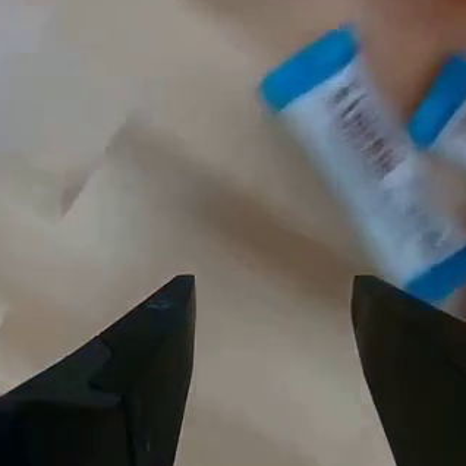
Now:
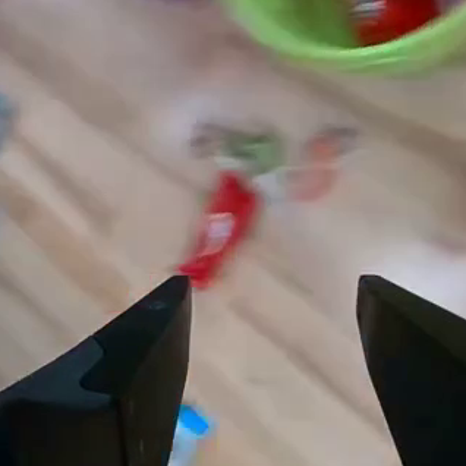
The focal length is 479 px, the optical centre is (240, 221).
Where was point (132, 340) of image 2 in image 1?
on the gripper
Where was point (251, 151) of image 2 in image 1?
out of view
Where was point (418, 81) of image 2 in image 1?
out of view
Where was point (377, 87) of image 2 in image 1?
out of view
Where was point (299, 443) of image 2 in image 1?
out of view
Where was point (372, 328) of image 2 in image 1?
on the gripper
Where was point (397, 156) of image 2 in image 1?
out of view
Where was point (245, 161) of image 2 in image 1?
out of view
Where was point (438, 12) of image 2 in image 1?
out of view
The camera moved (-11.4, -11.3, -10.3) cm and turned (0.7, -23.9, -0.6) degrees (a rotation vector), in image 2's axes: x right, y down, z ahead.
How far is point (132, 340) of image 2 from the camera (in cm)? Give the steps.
Match in image 1: it moves with the camera, so can't triangulate
Depth by eye ≈ 7.2 cm
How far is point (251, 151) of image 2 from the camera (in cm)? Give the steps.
Match in image 1: out of view, so can't triangulate
Depth by eye ≈ 34.5 cm
